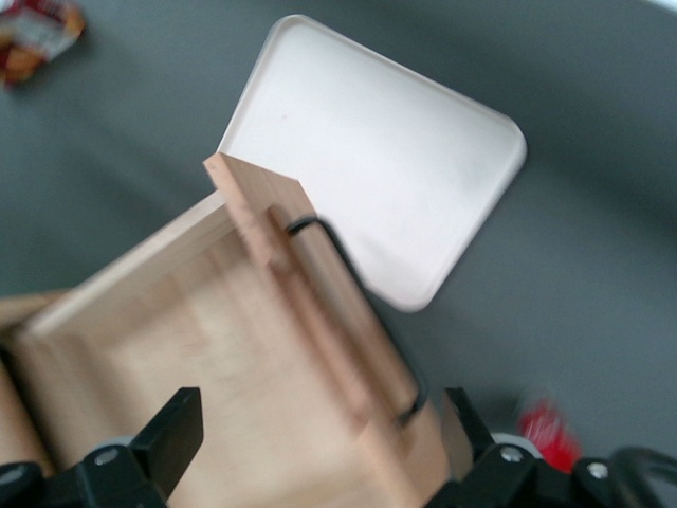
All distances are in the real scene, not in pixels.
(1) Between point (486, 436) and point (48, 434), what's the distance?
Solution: About 16.3 inches
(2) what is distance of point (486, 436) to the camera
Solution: About 4.2 inches
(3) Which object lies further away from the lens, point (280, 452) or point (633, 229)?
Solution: Point (633, 229)
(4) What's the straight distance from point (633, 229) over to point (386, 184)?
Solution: About 11.8 inches
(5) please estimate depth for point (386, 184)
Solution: About 21.8 inches
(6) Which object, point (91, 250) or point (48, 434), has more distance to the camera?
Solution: Point (91, 250)
